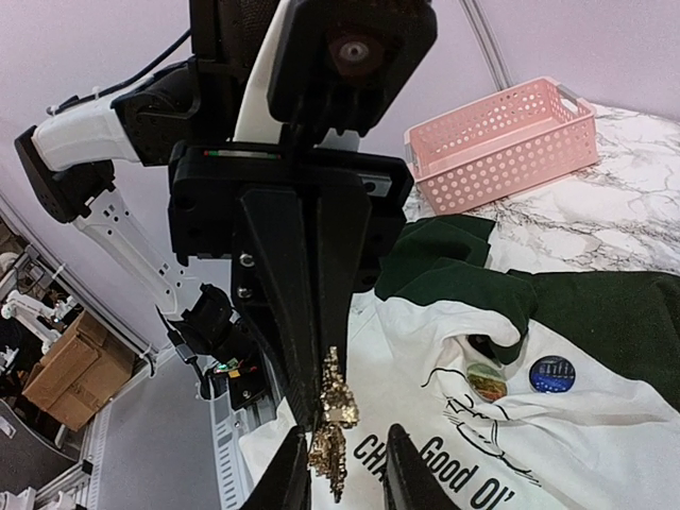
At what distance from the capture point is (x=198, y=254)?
151 mm

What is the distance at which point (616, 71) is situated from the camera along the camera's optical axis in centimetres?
44.2

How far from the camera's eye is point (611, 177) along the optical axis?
0.395 meters

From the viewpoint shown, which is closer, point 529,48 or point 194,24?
point 194,24

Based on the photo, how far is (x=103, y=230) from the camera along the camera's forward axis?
0.366 m

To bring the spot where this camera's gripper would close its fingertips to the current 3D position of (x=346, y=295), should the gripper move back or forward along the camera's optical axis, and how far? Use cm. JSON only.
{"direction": "forward", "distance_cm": 2.1}

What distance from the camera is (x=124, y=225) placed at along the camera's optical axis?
388mm

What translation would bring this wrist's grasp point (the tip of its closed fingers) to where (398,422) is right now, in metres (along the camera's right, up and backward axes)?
(0.056, -0.115, -0.238)

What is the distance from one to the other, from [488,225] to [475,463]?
0.307 metres

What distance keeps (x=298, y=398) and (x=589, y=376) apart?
281 mm

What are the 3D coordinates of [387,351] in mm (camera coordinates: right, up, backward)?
(53, -112, -406)

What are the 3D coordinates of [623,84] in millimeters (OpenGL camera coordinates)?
(488, 293, -448)

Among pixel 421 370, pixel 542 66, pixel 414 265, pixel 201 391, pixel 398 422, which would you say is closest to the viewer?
pixel 421 370

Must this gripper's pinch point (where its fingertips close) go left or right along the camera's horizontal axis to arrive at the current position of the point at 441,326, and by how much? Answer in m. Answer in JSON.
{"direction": "right", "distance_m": 0.081}

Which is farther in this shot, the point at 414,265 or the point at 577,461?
the point at 414,265

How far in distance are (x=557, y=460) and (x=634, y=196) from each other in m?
0.340

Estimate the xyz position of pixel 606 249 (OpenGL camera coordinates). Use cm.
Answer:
(29.9, 0.5, -33.4)

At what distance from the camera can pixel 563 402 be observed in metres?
0.235

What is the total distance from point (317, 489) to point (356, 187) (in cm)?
33.1

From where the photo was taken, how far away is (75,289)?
60.5 cm

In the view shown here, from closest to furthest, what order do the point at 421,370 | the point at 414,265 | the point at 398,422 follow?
the point at 421,370 < the point at 398,422 < the point at 414,265

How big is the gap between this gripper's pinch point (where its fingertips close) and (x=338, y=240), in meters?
0.064

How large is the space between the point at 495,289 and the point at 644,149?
1.185 ft

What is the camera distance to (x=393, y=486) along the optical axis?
0.249 ft

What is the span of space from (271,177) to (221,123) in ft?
0.377

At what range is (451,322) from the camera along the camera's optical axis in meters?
0.288

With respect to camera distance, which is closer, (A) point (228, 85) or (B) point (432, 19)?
(B) point (432, 19)
